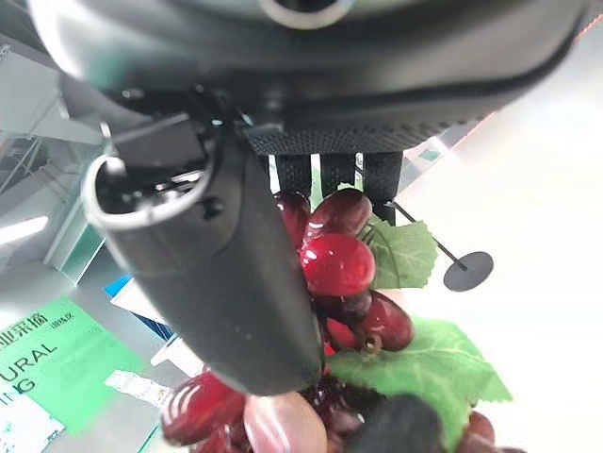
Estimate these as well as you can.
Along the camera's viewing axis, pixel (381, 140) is 85 millimeters out.
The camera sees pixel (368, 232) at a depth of 123 millimeters.
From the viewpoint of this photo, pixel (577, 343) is 801 millimeters away.
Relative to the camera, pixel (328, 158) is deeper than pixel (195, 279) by 77 millimeters.
